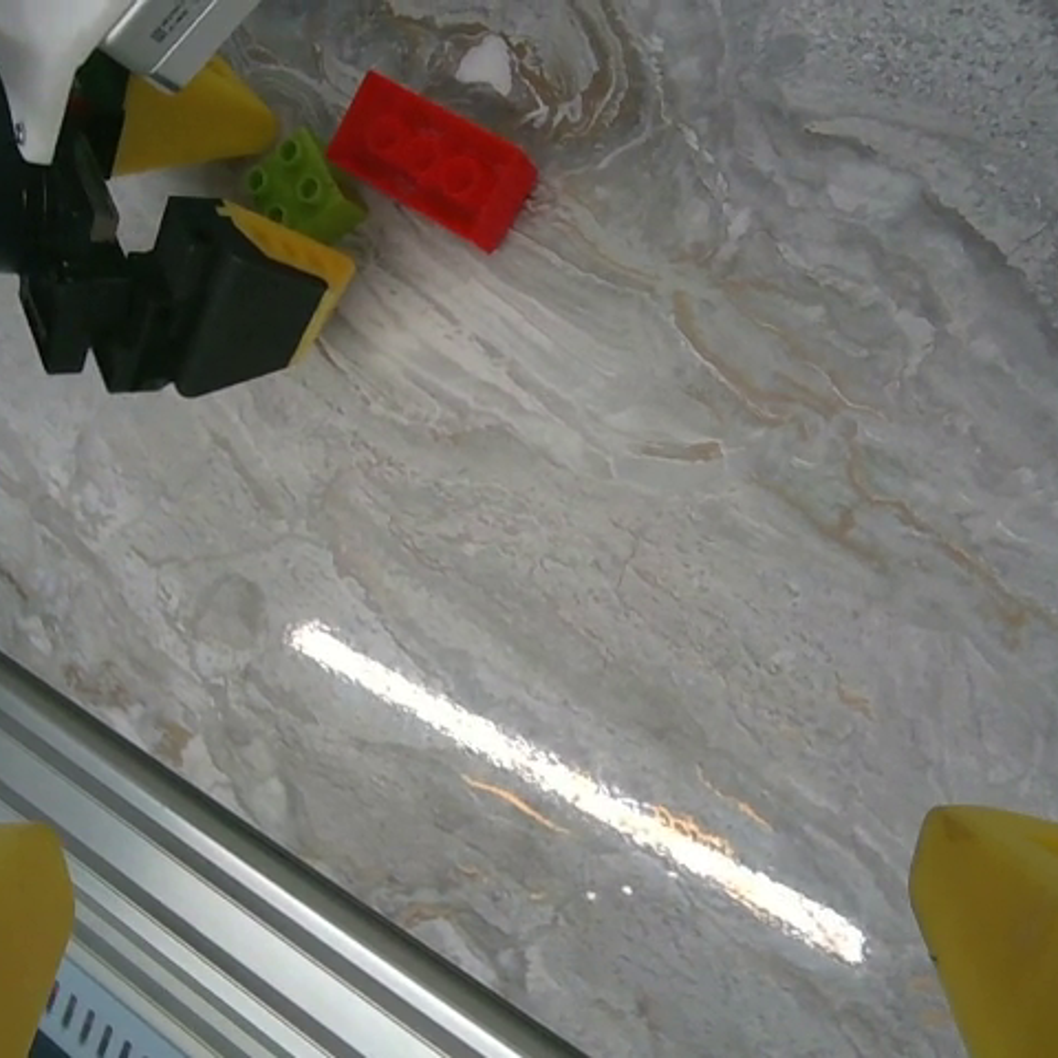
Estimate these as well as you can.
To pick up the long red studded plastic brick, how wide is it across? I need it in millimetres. 31
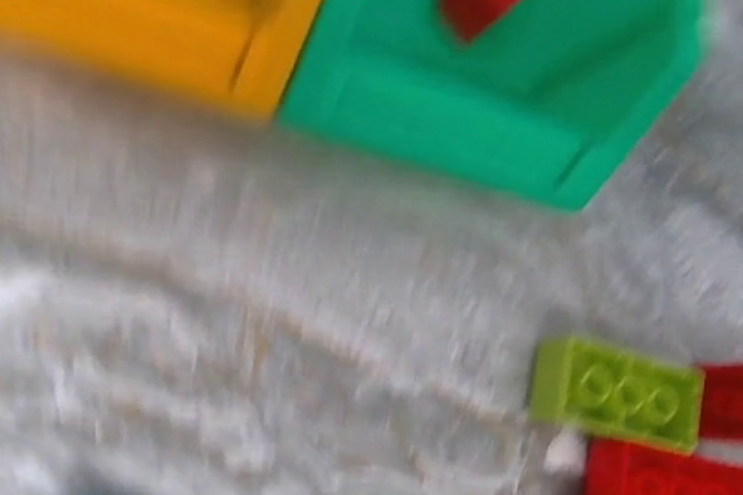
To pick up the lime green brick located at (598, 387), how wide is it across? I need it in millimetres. 34
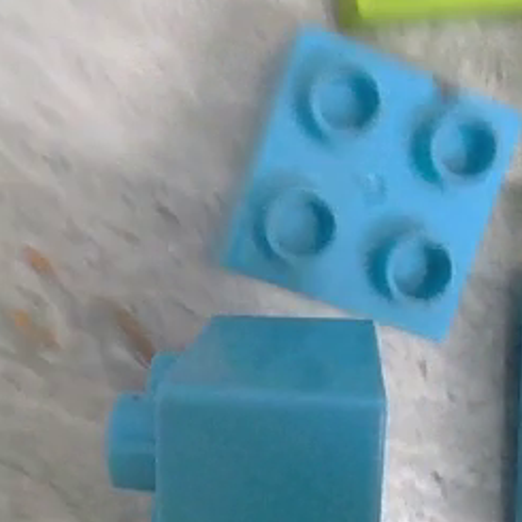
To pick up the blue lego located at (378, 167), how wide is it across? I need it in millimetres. 32
